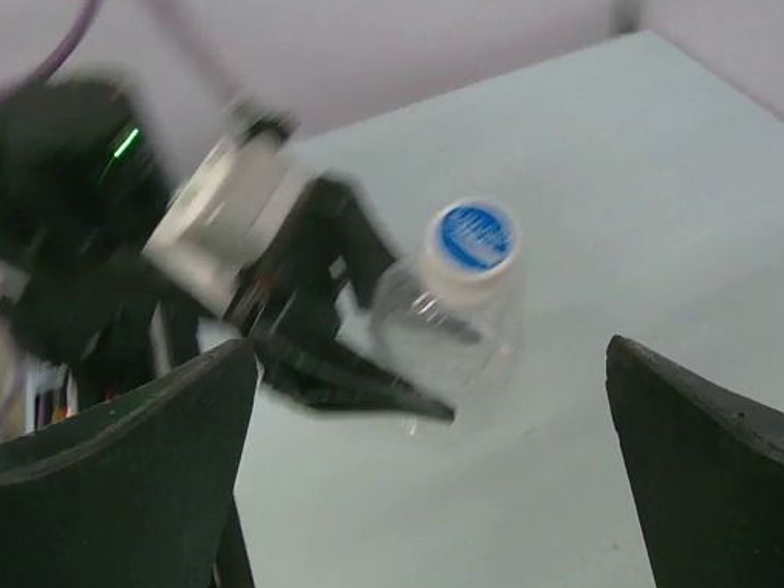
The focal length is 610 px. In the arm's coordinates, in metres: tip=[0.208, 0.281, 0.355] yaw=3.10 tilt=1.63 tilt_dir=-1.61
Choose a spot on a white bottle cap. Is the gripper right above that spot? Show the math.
White bottle cap: pixel (469, 256)
Where the gripper would land: below the picture
Error right in the picture ≈ 0.011 m
Error up in the picture ≈ 0.047 m
Picture right, in the arm's axes = (cos(yaw), sin(yaw)) = (cos(3.10), sin(3.10)) = (-0.999, 0.042)
Picture up, in the arm's axes = (-sin(yaw), cos(yaw)) = (-0.042, -0.999)
Move = error right · picture right + error up · picture up = 0.011 · (-0.999, 0.042) + 0.047 · (-0.042, -0.999) = (-0.013, -0.046) m
New position = tip + move = (0.208, 0.281) + (-0.013, -0.046) = (0.195, 0.235) m
Length of the move = √((-0.013)² + (-0.046)²) = 0.048 m
Lined up (within 0.02 m)? 0.048 ≥ 0.02, so no
